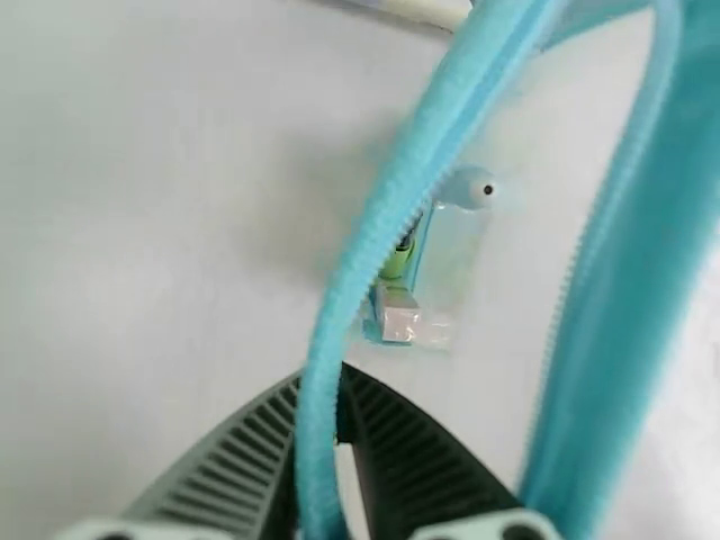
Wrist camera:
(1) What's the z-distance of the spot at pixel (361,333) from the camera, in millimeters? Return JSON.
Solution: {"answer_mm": 280}
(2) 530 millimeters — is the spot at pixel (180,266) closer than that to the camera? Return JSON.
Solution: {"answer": true}
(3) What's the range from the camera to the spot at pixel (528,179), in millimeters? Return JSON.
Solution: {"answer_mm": 268}
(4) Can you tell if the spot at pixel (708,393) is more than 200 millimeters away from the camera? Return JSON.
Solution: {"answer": true}
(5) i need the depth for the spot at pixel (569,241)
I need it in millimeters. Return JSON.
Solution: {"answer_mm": 270}
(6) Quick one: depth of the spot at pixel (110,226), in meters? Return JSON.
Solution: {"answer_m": 0.279}
